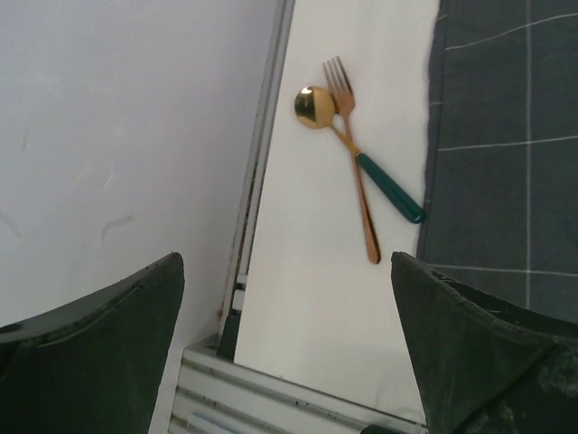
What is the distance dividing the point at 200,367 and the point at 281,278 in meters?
0.14

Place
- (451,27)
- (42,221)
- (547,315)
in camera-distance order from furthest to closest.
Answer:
(451,27)
(42,221)
(547,315)

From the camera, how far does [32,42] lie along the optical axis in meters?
0.26

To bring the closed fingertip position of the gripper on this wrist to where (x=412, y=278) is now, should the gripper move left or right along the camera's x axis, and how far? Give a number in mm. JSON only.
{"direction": "right", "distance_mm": 45}

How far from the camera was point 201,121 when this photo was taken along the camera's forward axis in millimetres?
404

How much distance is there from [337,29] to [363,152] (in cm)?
15.7

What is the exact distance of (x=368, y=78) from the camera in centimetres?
35.6

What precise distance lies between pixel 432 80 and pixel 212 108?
243 millimetres

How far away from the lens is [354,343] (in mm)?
305

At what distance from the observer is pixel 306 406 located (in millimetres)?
314

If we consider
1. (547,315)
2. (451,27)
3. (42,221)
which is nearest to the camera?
(547,315)

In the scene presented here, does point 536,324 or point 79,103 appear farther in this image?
point 79,103

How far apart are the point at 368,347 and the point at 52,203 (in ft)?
0.94

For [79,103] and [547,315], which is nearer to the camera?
[547,315]

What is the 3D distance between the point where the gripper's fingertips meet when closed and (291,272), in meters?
0.21

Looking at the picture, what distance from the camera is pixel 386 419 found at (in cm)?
27.8

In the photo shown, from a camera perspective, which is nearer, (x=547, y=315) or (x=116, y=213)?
(x=547, y=315)

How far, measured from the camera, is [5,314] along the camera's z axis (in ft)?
0.84

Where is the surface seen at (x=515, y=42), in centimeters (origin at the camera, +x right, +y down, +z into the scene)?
(18.4, -14.5, 28.6)

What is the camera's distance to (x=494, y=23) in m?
0.30

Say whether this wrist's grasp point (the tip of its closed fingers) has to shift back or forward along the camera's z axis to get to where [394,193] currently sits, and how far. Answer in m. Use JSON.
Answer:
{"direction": "forward", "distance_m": 0.159}

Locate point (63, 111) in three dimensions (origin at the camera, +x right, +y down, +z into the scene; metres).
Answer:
(-0.185, -0.086, 0.282)

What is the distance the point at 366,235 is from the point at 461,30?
0.667 feet

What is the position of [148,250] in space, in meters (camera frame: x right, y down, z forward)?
(-0.145, 0.033, 0.356)

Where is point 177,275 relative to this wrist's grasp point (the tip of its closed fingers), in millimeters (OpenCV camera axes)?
(-44, 4, -9)

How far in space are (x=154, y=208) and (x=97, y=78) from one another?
0.13 m

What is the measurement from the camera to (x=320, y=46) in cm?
39.7
